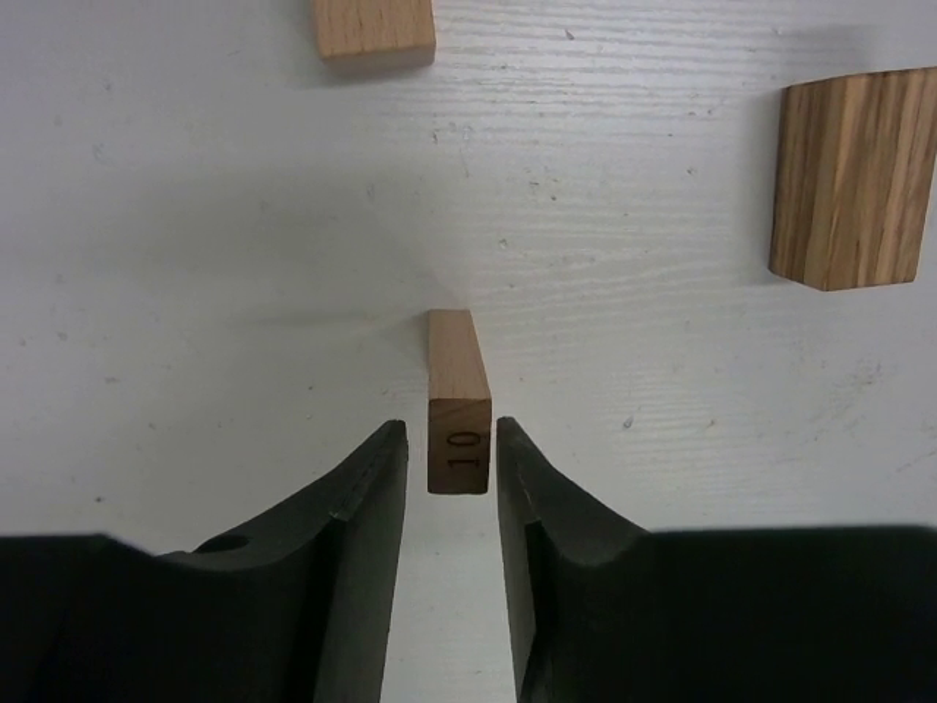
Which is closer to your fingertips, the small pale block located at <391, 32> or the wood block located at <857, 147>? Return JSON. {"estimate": "small pale block"}
